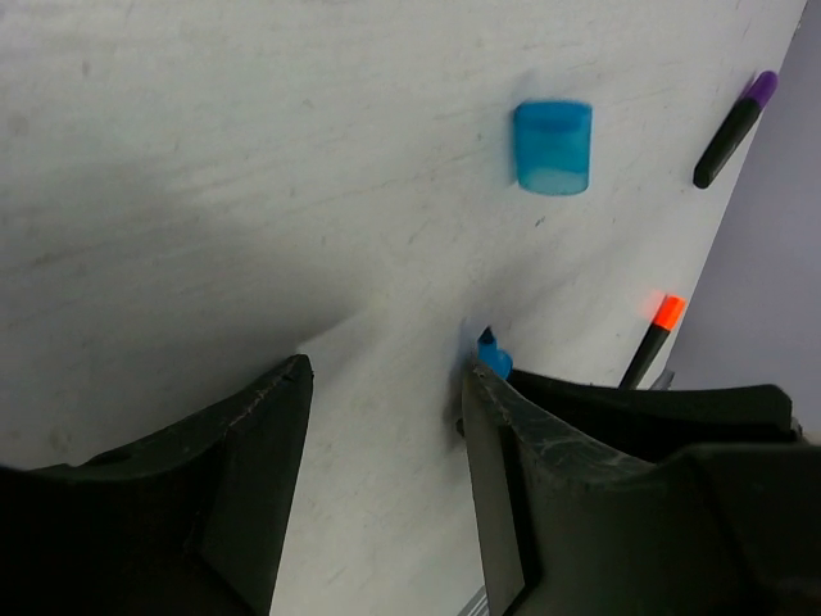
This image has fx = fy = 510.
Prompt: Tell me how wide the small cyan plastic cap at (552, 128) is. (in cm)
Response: The small cyan plastic cap at (552, 128): about 2.7cm.

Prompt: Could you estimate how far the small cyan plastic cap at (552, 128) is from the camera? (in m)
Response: Estimated at 0.179m.

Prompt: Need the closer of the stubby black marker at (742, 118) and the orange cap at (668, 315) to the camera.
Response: Going with the stubby black marker.

